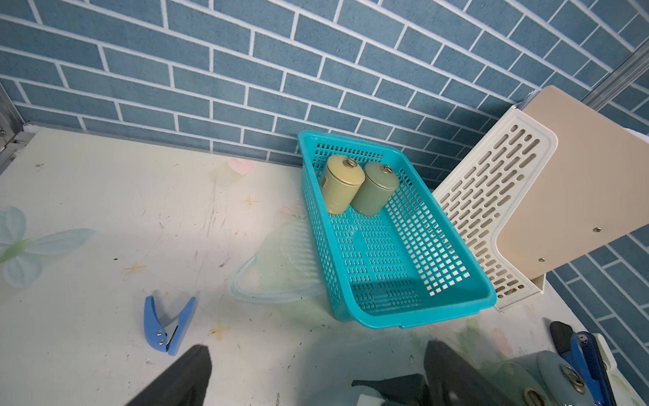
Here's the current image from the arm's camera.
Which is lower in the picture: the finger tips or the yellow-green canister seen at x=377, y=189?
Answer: The finger tips
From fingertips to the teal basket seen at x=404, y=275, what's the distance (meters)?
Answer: 0.392 m
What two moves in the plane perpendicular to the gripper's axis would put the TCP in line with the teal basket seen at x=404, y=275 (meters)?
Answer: Right: 0.170 m, down: 0.209 m
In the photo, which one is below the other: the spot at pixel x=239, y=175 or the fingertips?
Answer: The fingertips
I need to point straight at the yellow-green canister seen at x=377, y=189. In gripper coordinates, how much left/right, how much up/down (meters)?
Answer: Right: 0.121 m, down: 0.074 m
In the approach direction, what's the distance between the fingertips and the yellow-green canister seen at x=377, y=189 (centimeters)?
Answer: 36.8 cm
